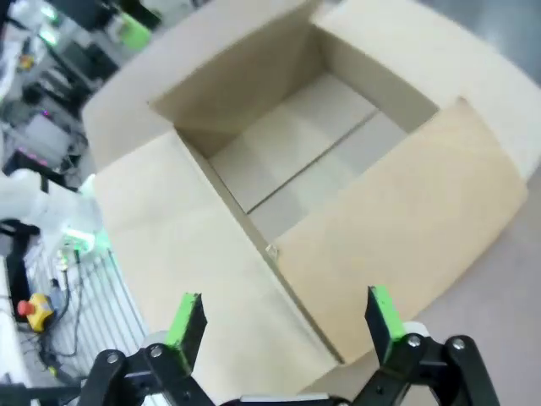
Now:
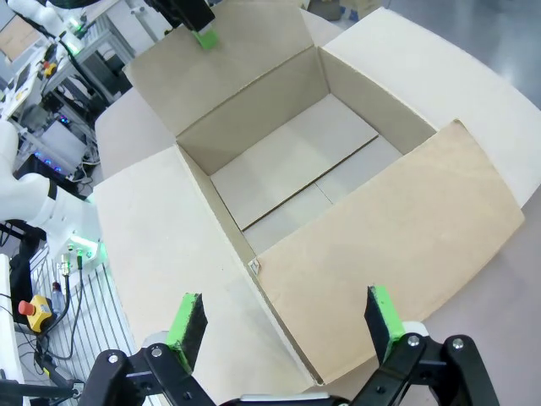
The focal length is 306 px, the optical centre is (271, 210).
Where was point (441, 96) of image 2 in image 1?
[442, 73]
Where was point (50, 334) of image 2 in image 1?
[52, 332]
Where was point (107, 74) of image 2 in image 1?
[86, 61]
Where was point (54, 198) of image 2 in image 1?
[47, 192]
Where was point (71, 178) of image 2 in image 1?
[57, 170]
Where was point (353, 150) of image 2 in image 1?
[354, 127]
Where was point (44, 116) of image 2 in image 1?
[25, 110]
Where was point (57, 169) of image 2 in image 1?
[42, 162]
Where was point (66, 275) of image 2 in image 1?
[64, 270]
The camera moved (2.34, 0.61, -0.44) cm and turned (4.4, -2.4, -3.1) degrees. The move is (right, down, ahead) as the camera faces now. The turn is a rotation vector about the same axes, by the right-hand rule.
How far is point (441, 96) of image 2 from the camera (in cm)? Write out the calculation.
Same point in image 1: (442, 73)
Lens distortion: too large to triangulate
Depth ~ 30.1 cm
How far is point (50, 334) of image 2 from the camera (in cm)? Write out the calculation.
Same point in image 1: (52, 332)
Lens distortion: too large to triangulate
Depth ~ 62.3 cm
